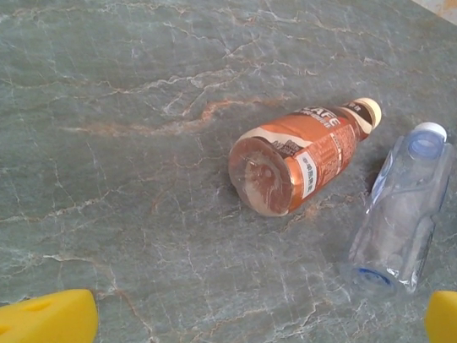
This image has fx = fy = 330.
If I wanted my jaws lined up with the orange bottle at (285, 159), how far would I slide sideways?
1.5 centimetres to the right.
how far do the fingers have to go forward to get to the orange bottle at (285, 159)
11.3 centimetres.
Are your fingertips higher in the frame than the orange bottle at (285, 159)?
No.
